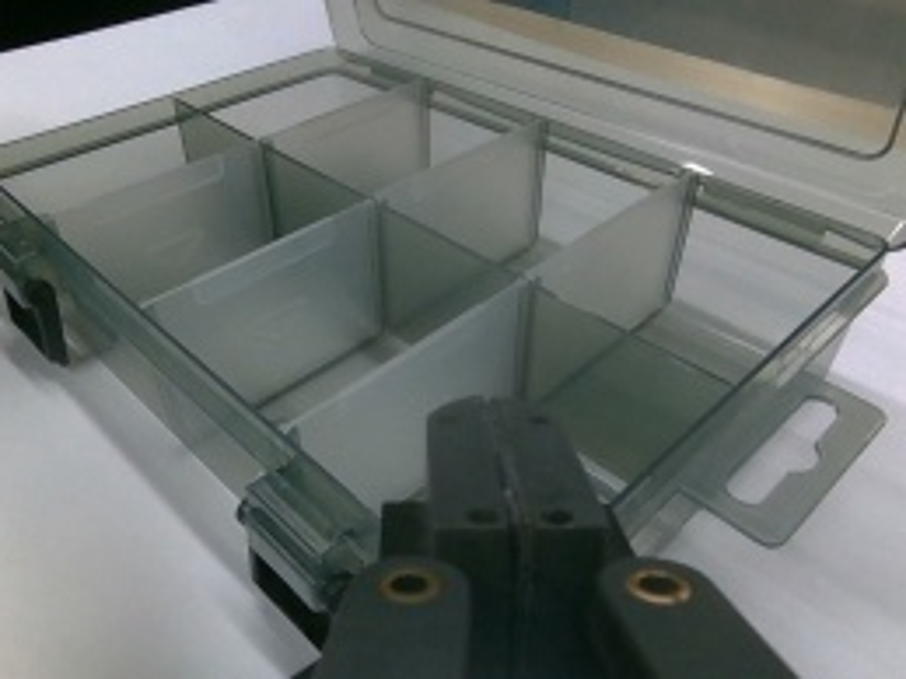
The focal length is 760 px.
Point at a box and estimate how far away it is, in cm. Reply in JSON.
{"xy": [557, 201], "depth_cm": 22.1}
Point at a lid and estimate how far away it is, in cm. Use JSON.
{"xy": [809, 96], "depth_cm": 15.9}
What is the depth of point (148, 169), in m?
0.22
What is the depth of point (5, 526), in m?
0.17
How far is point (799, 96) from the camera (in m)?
0.16
